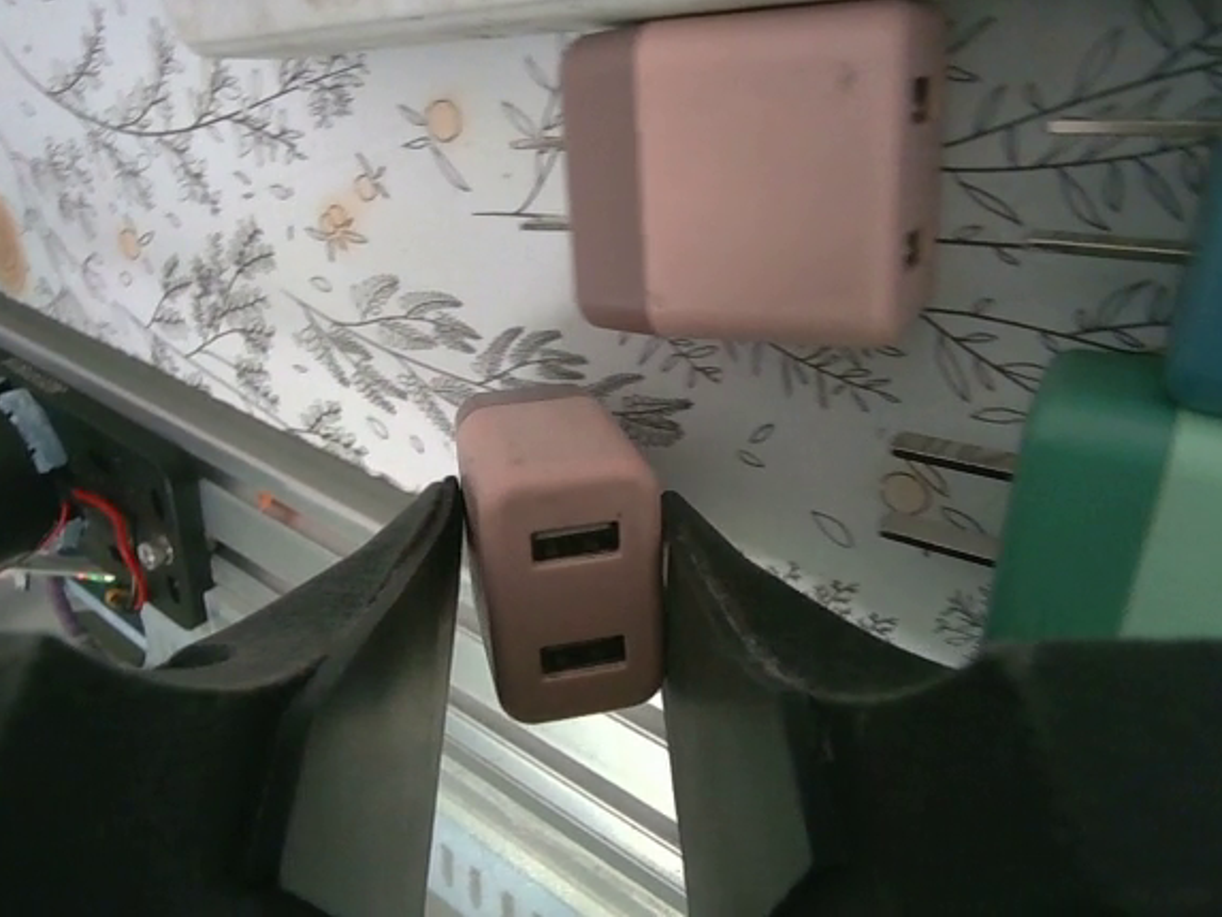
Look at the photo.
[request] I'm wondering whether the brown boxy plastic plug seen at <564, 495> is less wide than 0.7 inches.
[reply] no
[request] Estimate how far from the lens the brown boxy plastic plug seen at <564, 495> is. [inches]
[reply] 4.7 inches
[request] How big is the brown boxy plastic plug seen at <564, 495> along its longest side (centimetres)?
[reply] 5.3 centimetres
